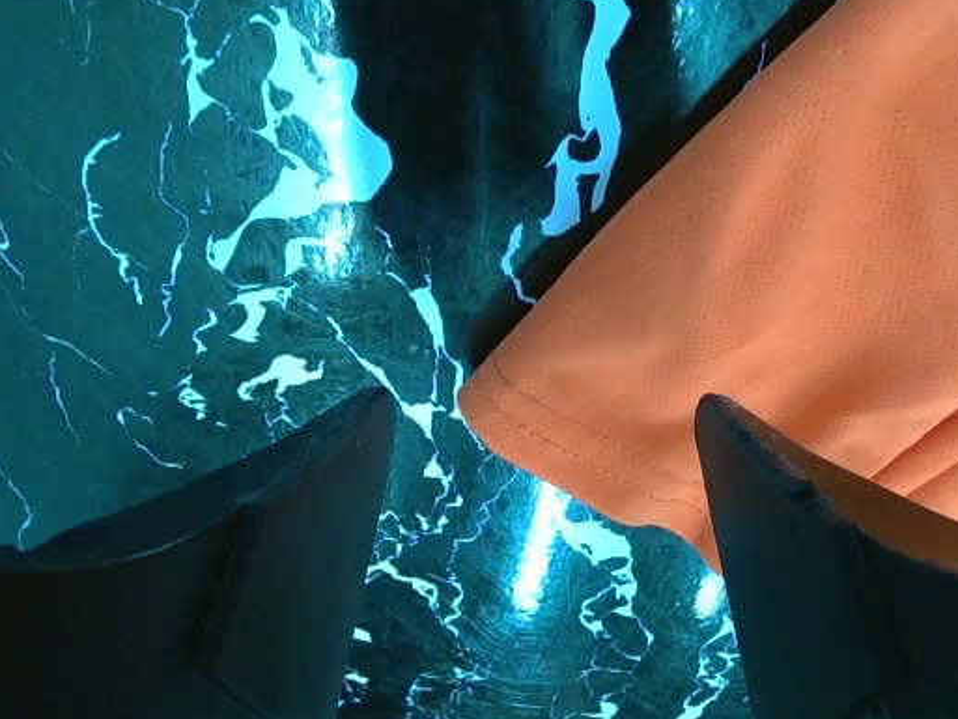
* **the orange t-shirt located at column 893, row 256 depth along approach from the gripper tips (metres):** 0.035
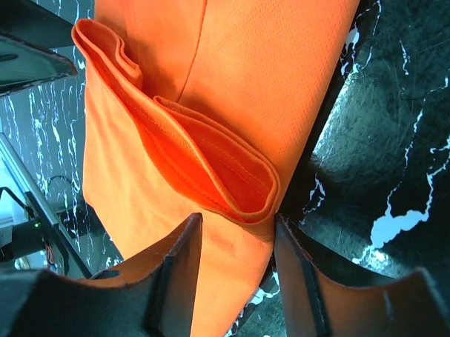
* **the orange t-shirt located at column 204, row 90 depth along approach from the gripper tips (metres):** 0.064
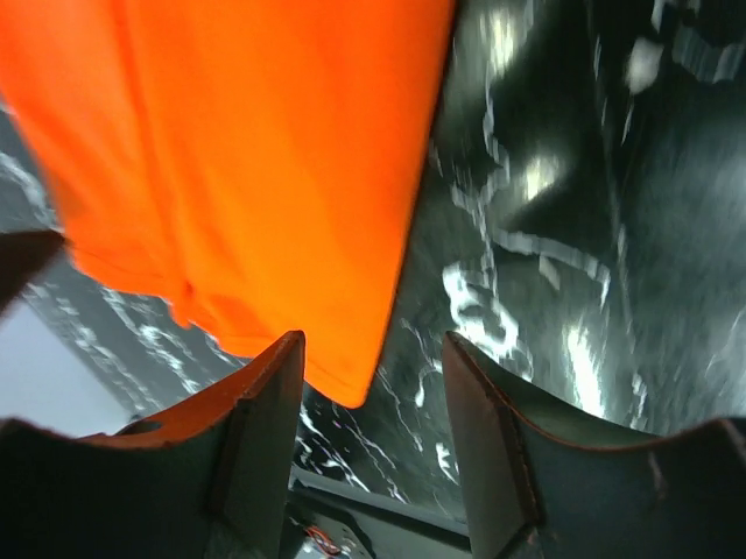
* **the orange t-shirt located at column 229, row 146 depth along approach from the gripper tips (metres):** 0.077
